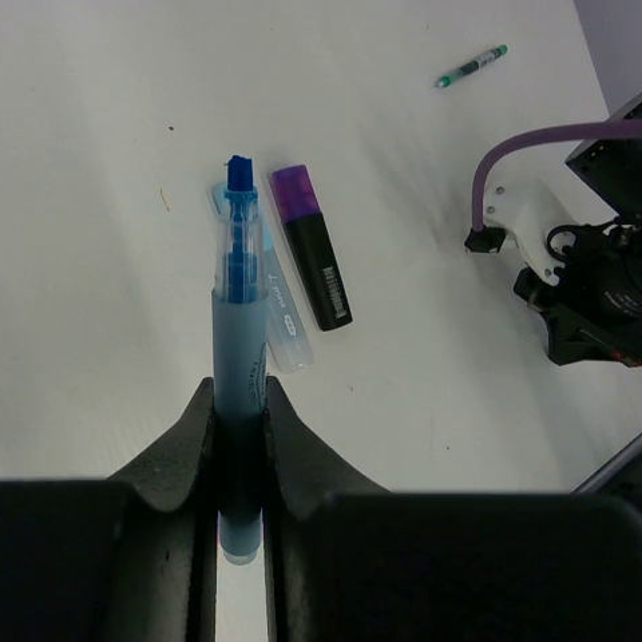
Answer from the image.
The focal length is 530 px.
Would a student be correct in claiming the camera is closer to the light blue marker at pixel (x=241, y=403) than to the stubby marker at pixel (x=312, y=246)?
yes
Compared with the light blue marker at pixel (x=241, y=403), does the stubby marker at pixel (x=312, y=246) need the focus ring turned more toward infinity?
yes
